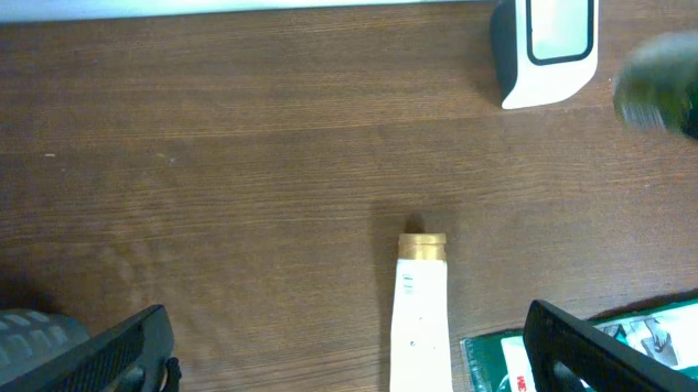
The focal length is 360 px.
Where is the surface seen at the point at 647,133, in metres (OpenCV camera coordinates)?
(0.367, -0.077, 0.433)

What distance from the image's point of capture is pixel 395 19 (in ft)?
1.412

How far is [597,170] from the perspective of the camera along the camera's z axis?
42.2 cm

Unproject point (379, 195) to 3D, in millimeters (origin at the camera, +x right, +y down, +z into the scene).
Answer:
(35, -1, 401)

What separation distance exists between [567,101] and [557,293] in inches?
9.03

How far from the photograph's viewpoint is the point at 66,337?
32.0 centimetres

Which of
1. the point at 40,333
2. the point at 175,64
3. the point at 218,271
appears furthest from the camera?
the point at 175,64

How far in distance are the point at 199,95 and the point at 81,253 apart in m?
0.209

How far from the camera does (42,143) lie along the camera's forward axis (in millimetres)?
385

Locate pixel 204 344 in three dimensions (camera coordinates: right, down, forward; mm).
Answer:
(-149, 153, 369)

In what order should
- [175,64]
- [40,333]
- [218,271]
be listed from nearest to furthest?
1. [40,333]
2. [218,271]
3. [175,64]

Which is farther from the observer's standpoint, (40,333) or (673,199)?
(673,199)

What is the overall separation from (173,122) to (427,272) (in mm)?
317

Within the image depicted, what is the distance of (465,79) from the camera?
42.6 cm

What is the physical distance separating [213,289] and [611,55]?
0.551 meters

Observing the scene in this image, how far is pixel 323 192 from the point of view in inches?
15.65

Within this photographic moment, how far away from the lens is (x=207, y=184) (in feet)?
1.282

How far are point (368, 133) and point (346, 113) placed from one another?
0.112 feet

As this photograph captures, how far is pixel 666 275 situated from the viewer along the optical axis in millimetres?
410

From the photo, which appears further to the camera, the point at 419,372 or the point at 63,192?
the point at 63,192

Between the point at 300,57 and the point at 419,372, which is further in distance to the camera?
the point at 300,57

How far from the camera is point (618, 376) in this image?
0.064 metres

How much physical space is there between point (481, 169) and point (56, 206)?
0.466 m
